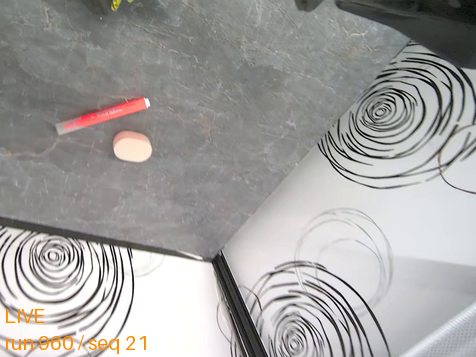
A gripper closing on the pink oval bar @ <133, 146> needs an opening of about 6cm.
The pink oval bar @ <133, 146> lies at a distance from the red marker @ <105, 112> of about 6cm.
